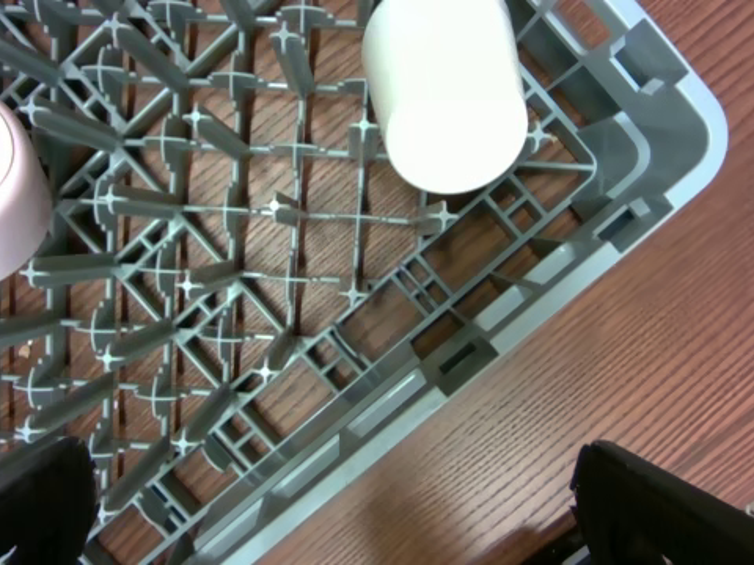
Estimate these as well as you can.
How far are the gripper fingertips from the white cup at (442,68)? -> Approximately 6.4 in.
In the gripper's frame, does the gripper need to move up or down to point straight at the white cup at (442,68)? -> Up.
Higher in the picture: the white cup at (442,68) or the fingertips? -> The white cup at (442,68).
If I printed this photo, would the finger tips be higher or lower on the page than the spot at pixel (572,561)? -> Higher.
